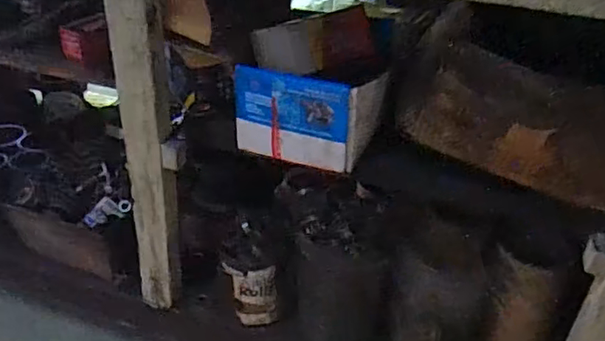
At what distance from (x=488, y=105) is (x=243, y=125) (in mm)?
359

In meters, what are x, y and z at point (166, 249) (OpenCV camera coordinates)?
(-0.241, 0.140, 0.997)

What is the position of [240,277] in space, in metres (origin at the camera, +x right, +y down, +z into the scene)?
(-0.109, 0.188, 0.986)

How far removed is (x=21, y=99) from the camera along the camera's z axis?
153.9 centimetres

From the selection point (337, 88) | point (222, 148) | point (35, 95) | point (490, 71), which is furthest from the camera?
point (35, 95)

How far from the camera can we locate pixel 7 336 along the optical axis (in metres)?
1.13

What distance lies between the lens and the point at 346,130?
788 millimetres

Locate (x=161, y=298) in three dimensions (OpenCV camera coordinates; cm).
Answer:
(-26.2, 23.7, 104.2)

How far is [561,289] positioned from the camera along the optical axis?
89.5 cm

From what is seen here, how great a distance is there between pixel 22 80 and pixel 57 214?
0.65m

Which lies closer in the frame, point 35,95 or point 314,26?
point 314,26

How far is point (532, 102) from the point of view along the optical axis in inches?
27.73

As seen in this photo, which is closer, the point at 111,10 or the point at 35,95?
the point at 111,10

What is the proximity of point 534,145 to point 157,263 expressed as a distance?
658mm

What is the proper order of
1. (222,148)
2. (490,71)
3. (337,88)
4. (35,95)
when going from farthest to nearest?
(35,95) → (222,148) → (337,88) → (490,71)

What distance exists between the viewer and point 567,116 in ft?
2.28

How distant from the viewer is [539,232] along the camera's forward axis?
896 millimetres

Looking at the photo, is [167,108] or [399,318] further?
[399,318]

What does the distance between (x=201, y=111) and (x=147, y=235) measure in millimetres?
249

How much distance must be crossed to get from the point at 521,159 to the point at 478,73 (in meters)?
0.13

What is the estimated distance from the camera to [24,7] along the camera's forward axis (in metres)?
1.15

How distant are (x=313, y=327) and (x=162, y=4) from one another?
0.60 metres

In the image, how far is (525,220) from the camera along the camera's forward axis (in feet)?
2.97
